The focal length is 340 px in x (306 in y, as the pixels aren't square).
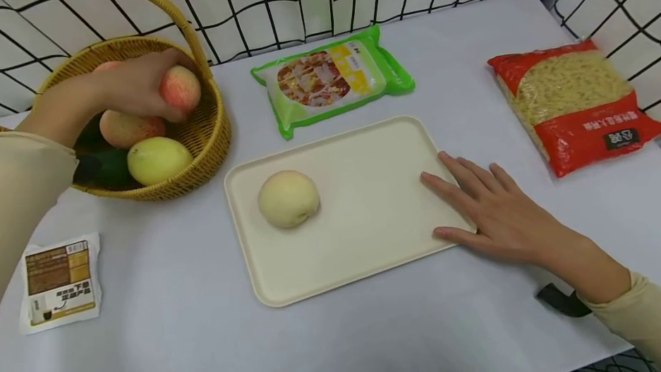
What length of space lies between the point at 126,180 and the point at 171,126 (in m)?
0.10

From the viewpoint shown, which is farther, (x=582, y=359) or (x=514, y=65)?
(x=514, y=65)

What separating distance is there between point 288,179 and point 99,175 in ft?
0.84

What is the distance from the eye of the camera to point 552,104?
486mm

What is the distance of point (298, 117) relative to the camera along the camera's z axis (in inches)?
19.47

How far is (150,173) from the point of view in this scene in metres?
0.41

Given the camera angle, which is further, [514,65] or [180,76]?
[514,65]

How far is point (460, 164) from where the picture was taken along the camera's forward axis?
463 mm

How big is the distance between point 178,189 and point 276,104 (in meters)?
0.19

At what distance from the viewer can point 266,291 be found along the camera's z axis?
430 millimetres

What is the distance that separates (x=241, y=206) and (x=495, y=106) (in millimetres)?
417

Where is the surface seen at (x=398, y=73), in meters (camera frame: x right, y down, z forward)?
(0.105, -0.192, 0.515)

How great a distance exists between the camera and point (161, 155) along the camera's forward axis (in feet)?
1.36

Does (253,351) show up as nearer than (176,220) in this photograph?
Yes

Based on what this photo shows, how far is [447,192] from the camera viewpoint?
0.46m

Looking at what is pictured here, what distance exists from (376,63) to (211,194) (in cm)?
32.5

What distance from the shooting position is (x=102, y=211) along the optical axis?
0.47m

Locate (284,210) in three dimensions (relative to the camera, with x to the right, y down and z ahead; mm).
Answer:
(-55, 33, 416)

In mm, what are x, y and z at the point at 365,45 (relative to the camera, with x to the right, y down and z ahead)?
(56, -247, 528)

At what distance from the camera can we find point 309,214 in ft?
1.47

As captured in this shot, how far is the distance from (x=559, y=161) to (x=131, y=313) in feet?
1.94
